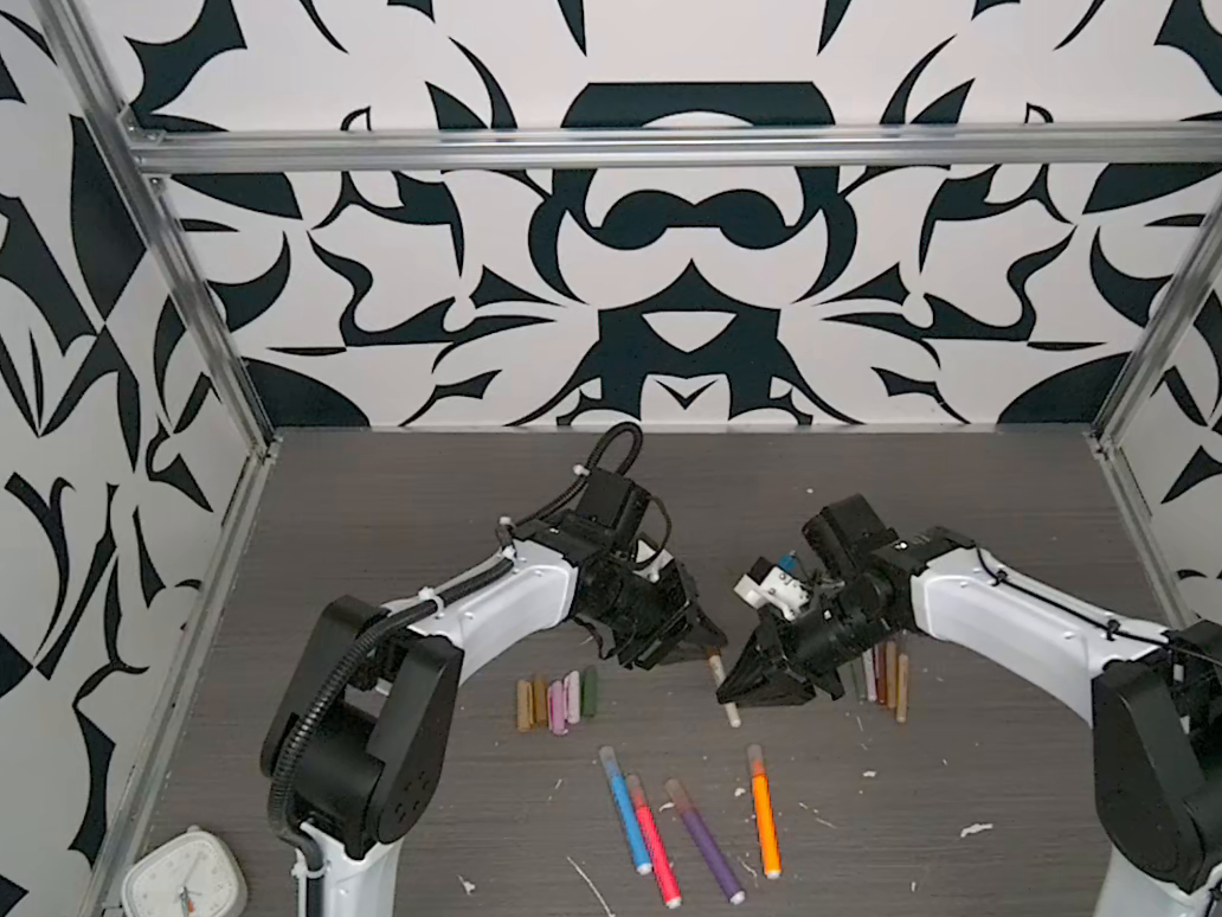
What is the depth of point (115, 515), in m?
0.952
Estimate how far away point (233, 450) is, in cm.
125.8
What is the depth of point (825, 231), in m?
1.057
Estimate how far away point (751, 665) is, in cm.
84.8
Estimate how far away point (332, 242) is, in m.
1.052
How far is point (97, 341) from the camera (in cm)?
92.3
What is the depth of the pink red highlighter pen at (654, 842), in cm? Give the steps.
Edge pixels: (633, 779), (675, 906)
Real span ~ 12.4 cm
Span in the image = sqrt((675 - 633)**2 + (906 - 779)**2) = 134 px
Focal length ~ 900 px
Depth = focal length * real span / span in the image = 900 * 12.4 / 134 = 83.3 cm
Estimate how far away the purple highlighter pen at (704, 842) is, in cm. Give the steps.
Edge pixels: (667, 779), (741, 906)
Real span ~ 13.6 cm
Span in the image = sqrt((741 - 667)**2 + (906 - 779)**2) = 147 px
Depth = focal length * real span / span in the image = 900 * 13.6 / 147 = 83.3 cm
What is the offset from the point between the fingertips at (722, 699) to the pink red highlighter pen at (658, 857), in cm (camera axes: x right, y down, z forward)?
-6.1, 15.1, 0.1
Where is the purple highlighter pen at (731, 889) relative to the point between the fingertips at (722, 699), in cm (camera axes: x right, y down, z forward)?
0.7, 17.6, -1.4
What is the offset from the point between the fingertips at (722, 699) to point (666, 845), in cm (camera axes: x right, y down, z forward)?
-5.4, 14.5, 1.5
